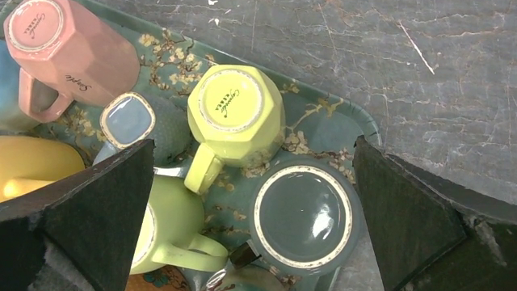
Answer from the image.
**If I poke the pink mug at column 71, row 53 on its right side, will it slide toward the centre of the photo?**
no

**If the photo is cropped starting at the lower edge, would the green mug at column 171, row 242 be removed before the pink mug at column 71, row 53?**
yes

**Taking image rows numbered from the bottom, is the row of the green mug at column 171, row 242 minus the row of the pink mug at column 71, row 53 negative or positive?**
negative

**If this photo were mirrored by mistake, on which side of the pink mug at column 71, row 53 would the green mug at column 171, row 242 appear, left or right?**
left

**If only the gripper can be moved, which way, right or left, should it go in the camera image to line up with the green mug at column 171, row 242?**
left

